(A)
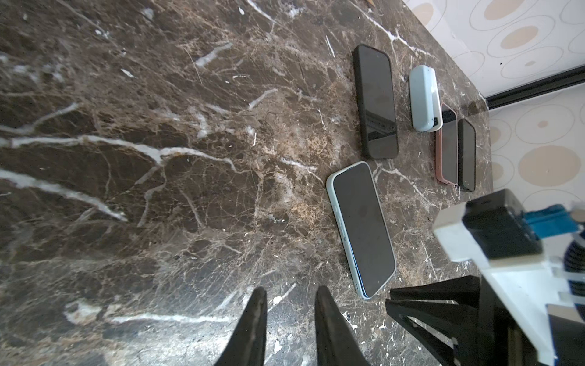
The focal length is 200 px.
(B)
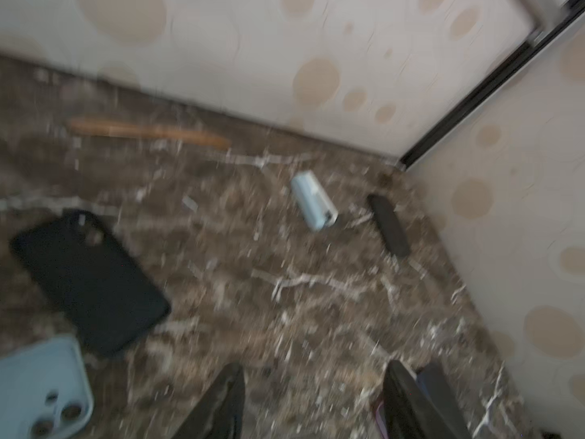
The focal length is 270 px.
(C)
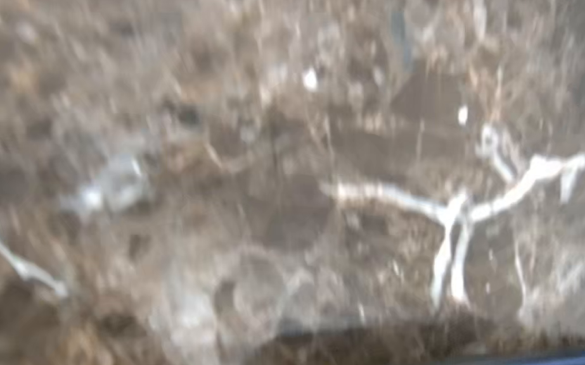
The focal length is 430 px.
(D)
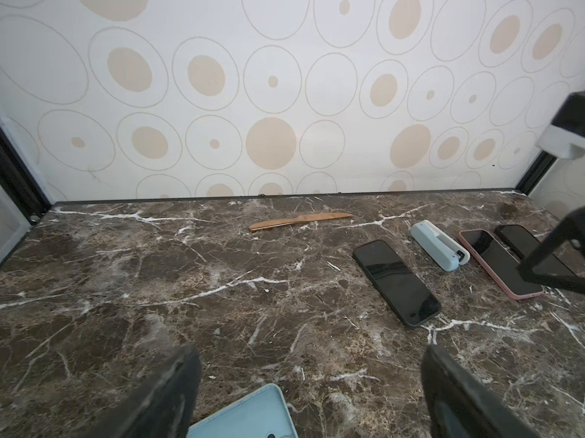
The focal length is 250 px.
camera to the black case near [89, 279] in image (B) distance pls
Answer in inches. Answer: 11.5 in
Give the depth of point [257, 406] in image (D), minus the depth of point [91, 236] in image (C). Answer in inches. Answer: 7.0 in
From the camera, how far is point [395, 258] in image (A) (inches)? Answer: 11.4 in
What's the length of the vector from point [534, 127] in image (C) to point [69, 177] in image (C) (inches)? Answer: 5.8 in
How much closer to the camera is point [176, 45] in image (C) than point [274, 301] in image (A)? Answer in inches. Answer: 3.6 in
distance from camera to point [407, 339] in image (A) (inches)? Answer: 11.9 in
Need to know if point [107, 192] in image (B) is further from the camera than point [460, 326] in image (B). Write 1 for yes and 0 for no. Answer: 0
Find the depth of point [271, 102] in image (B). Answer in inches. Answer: 22.7 in
